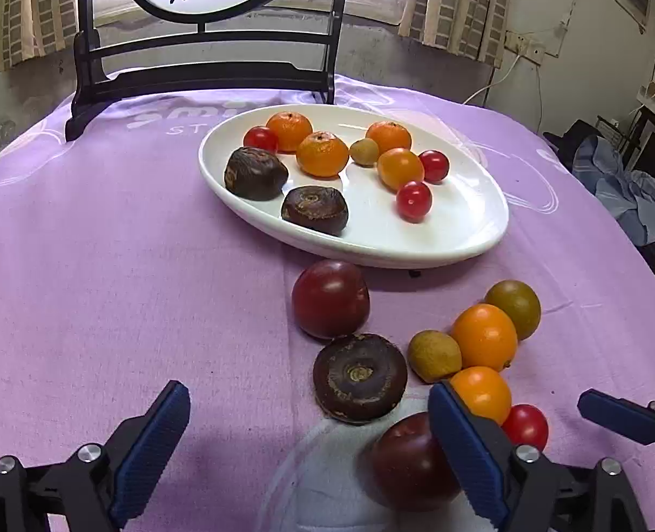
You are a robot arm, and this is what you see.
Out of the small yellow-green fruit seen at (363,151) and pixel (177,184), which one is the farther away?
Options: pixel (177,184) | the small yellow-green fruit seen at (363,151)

the small yellow-green fruit seen at (363,151)

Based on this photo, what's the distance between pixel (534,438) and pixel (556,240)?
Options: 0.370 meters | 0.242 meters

0.242 meters

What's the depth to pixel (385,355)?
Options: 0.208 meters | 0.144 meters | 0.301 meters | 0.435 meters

0.144 meters

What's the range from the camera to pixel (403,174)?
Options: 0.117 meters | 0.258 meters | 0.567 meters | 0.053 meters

0.258 meters

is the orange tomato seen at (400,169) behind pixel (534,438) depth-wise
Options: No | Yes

Yes

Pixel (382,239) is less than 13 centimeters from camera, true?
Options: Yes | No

No

